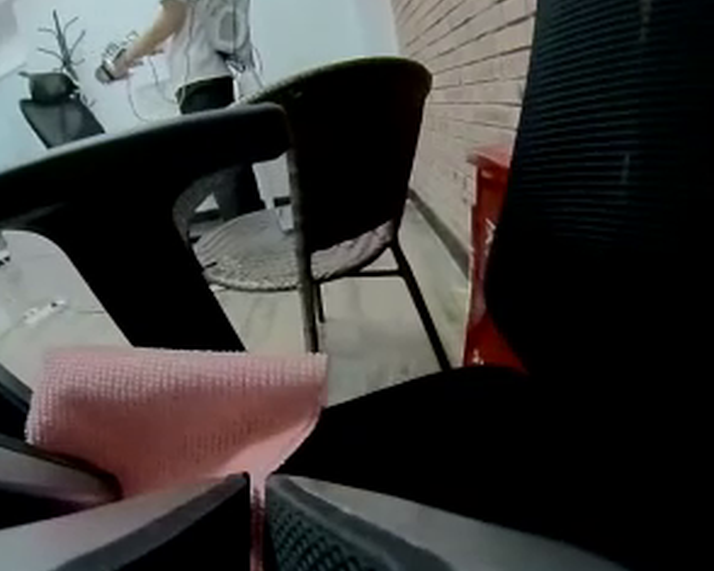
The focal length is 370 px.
> What distance is the cloth seen at x=163, y=411 from the camera at (centimeters)? Answer in a sentence.
The photo places the cloth seen at x=163, y=411 at a depth of 11.1 centimeters.
> If you measured from the camera, would the spot at x=571, y=210 or the spot at x=83, y=358 be closer? Answer in a sentence.
Of the two, the spot at x=571, y=210 and the spot at x=83, y=358, the one nearest the camera is the spot at x=83, y=358.
> the depth at the spot at x=146, y=397 (centimeters)? Answer in a sentence.
From the lens, the spot at x=146, y=397 is about 10.9 centimeters away.
> Of the two, the spot at x=576, y=91 and the spot at x=15, y=358, which one is farther back? Answer in a sentence.
Between the spot at x=576, y=91 and the spot at x=15, y=358, the one lying at greater depth is the spot at x=15, y=358.
> What's the as-the-crow-flies distance from the cloth seen at x=163, y=411 to the spot at x=15, y=358 (centimeters)? Answer in a sentence.
The Euclidean distance from the cloth seen at x=163, y=411 to the spot at x=15, y=358 measures 177.6 centimeters.
> How much distance separates the camera from the spot at x=156, y=88 (centimeters)? Answer in a sentence.
Looking through the camera, the spot at x=156, y=88 is about 208.6 centimeters away.
> How far off is the spot at x=302, y=42 from whoever took this picture (centimeters)? Tell me briefly.
The spot at x=302, y=42 sits 215.0 centimeters from the camera.
